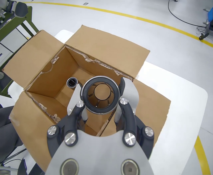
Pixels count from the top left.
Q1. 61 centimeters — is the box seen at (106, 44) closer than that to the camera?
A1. yes

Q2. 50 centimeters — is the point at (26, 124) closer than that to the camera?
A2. yes

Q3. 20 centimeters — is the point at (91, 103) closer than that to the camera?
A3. yes

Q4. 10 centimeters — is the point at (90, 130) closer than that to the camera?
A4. no

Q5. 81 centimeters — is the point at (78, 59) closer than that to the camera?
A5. yes

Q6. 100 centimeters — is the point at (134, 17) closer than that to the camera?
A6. no

